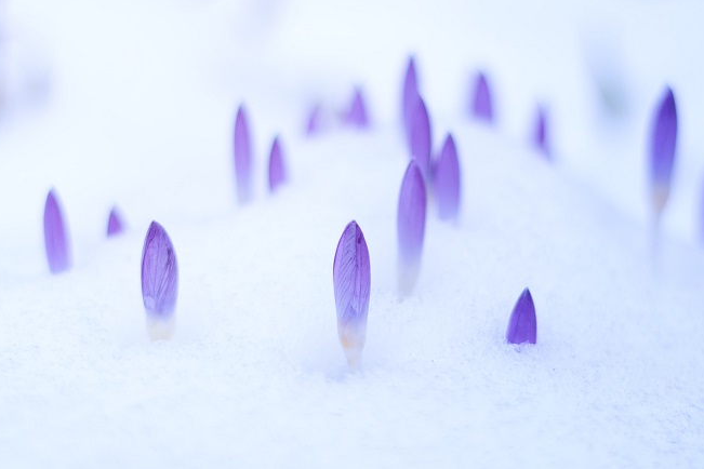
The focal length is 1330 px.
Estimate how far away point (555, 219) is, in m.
0.522
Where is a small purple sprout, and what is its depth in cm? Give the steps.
Position in the image: (352, 291)
Endpoints: (352, 222), (353, 369)
Size in the image = sqrt((353 - 352)^2 + (369 - 222)^2) = 147 px
Actual size: about 4.6 cm
Distance from the camera = focal length * actual size / size in the image = 1330 * 4.6 / 147 = 41.6 cm
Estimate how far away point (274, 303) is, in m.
0.449
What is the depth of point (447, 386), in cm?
41.7
